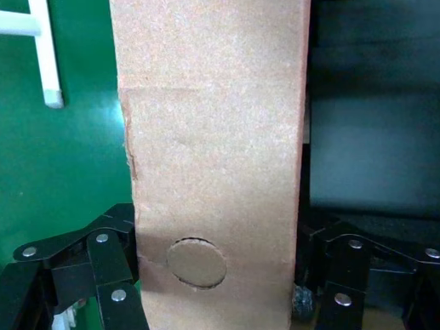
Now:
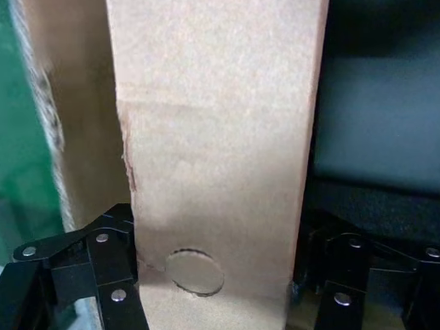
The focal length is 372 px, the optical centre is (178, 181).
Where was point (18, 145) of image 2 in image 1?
[5, 207]
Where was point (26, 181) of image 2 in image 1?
[12, 242]
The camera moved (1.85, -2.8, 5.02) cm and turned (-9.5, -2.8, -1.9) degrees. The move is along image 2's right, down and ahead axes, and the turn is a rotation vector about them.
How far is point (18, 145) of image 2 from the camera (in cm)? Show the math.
In image 1: (5, 207)
Lens distortion: small
With the camera's turn undone = (5, 207) rotated by (9.5, 2.8, 1.9) degrees = (26, 140)
Parallax in x = 26 − 18 = 8 px, too small to triangulate
Depth by eye ≈ 158.5 cm
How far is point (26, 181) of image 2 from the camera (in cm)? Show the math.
In image 1: (12, 242)
Lens distortion: small
With the camera's turn undone = (12, 242) rotated by (9.5, 2.8, 1.9) degrees = (34, 174)
Parallax in x = 34 − 26 = 8 px, too small to triangulate
Depth by eye ≈ 169.8 cm
